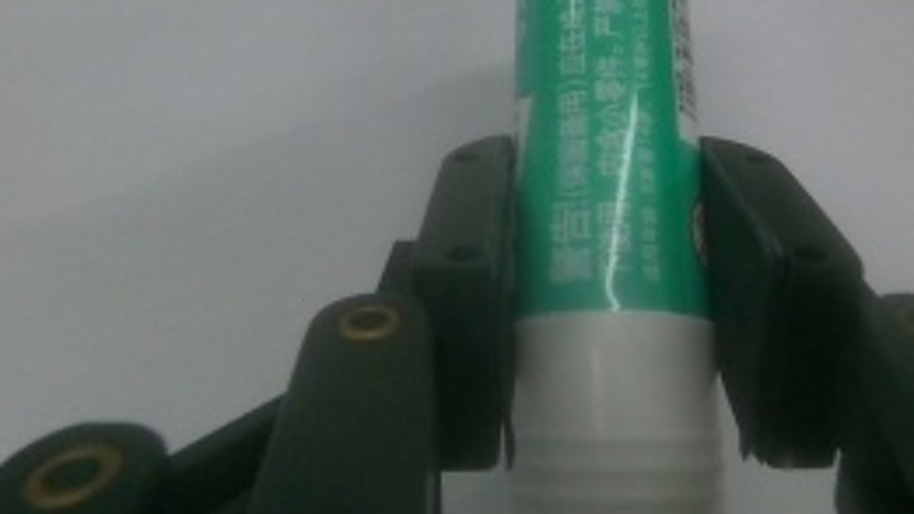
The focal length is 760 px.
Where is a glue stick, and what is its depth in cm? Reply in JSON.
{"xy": [618, 466], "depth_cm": 7.8}
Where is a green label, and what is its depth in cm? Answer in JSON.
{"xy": [607, 106], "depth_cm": 8.6}
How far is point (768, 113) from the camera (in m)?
0.16
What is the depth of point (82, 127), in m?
0.14
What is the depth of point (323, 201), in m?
0.14
